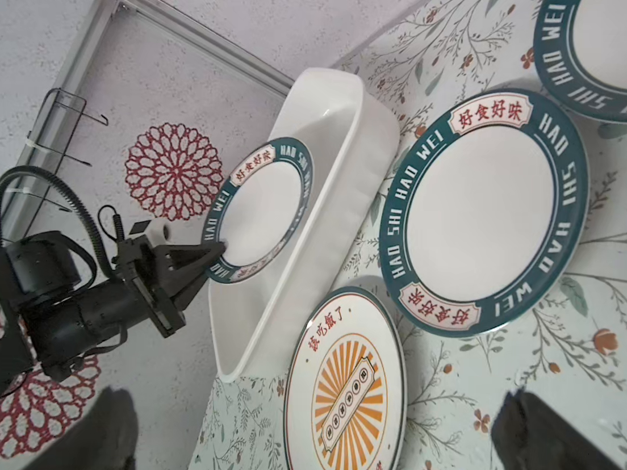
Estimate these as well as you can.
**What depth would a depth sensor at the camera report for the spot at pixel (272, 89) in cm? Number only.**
77.8

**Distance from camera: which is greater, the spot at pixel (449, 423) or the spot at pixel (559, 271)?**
spot at pixel (449, 423)

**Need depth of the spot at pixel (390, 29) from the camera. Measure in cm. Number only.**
49.3

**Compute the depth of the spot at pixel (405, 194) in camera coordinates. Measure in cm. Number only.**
35.5

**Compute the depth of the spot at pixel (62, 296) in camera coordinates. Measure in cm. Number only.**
42.1

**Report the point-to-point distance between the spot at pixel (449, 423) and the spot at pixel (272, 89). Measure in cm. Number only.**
67.6

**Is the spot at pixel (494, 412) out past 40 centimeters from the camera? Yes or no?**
No

